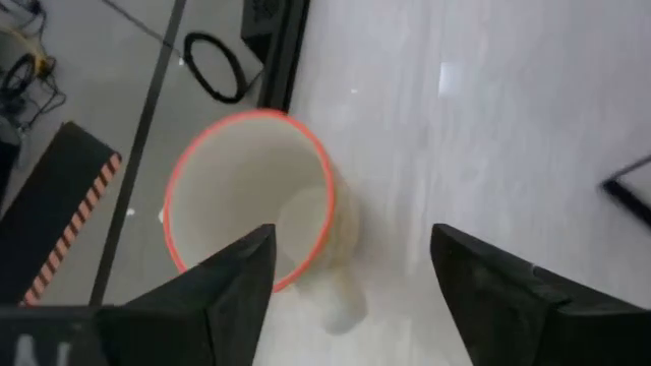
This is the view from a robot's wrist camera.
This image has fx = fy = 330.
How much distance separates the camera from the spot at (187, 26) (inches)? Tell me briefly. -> From the viewpoint of this photo, the spot at (187, 26) is 60.9 in away.
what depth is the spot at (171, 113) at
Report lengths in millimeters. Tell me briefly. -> The spot at (171, 113) sits 1456 mm from the camera.
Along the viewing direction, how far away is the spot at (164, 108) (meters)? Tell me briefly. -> The depth of the spot at (164, 108) is 1.477 m.
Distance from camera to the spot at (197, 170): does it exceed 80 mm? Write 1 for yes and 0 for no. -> 1
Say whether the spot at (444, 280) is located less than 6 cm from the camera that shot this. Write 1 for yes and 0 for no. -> 0
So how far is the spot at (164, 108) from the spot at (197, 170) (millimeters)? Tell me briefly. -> The spot at (164, 108) and the spot at (197, 170) sit about 1517 mm from each other.
